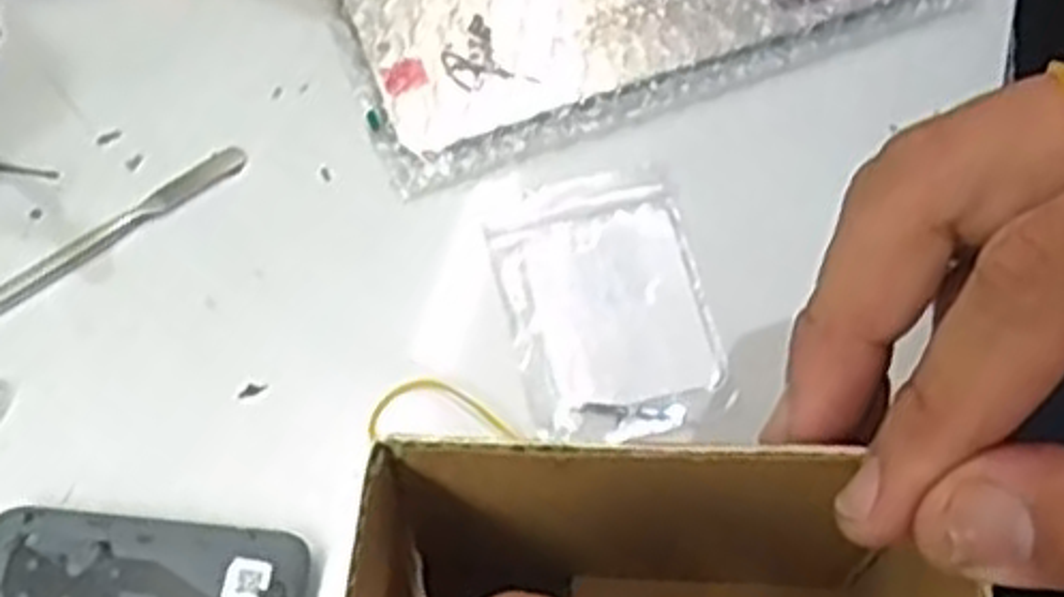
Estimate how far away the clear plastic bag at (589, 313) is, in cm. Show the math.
Edges: (578, 183), (649, 438)
True span ≈ 6.7 cm
Apparent span = √((649 − 578)² + (438 − 183)²) = 265 px
Focal length ≈ 1240 px
Distance = focal length × true span / apparent span = 1240 × 6.7 / 265 = 31.4 cm
